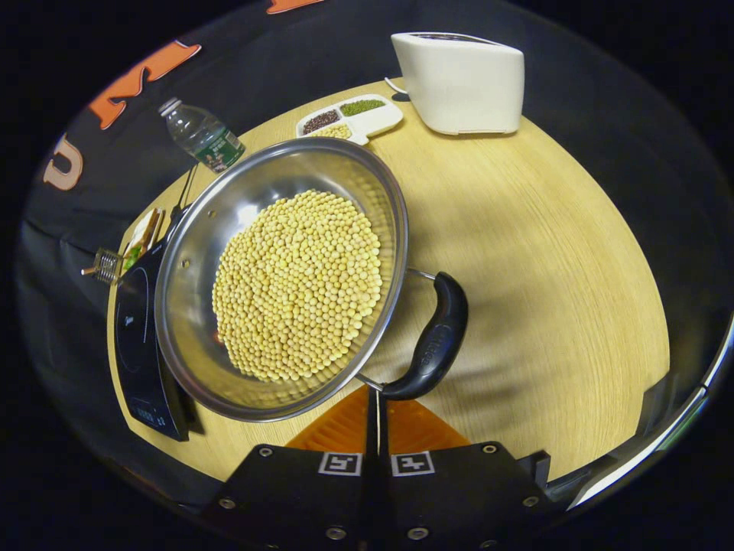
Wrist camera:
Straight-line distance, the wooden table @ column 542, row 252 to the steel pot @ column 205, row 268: 33.9 cm.
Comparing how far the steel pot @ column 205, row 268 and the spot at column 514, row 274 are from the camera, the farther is the steel pot @ column 205, row 268.
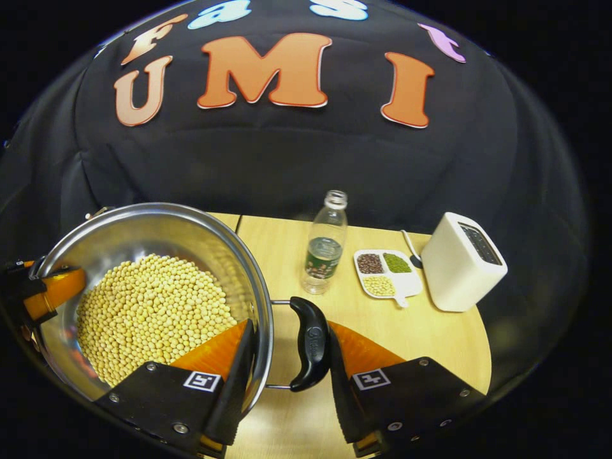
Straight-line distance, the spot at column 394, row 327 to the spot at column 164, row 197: 81.3 cm.
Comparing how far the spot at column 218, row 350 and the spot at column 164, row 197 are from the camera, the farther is the spot at column 164, row 197.
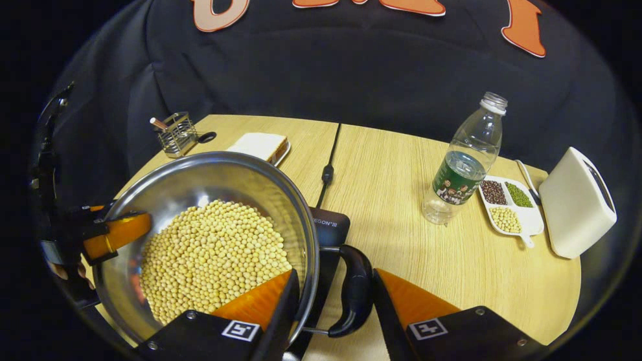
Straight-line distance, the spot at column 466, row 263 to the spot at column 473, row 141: 20.1 cm.
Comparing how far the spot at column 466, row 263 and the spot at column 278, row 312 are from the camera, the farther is the spot at column 466, row 263.
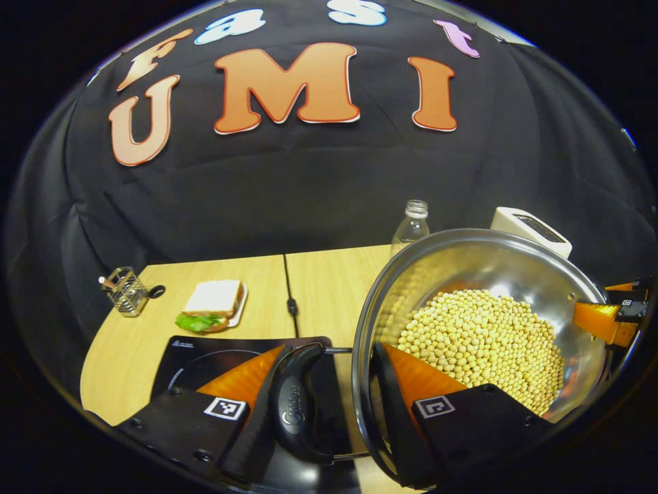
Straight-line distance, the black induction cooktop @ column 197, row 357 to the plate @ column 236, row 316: 12.8 cm.
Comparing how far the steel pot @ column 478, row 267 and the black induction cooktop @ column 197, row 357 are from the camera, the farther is the black induction cooktop.
